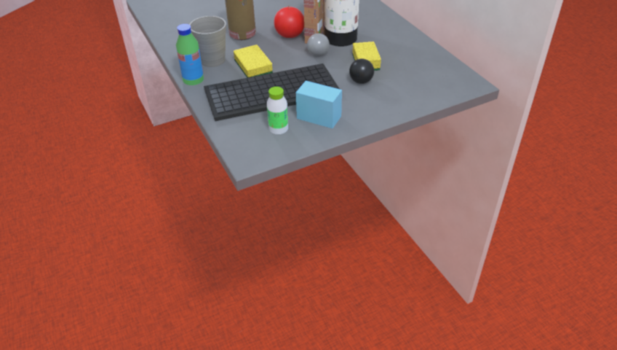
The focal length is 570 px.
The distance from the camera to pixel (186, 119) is 281 cm.
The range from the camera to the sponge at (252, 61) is 141 cm.
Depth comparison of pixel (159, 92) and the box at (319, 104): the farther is pixel (159, 92).
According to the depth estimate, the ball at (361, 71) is 134 cm from the camera.
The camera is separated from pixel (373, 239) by 223 cm.
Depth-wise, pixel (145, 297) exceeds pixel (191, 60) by 71 cm.
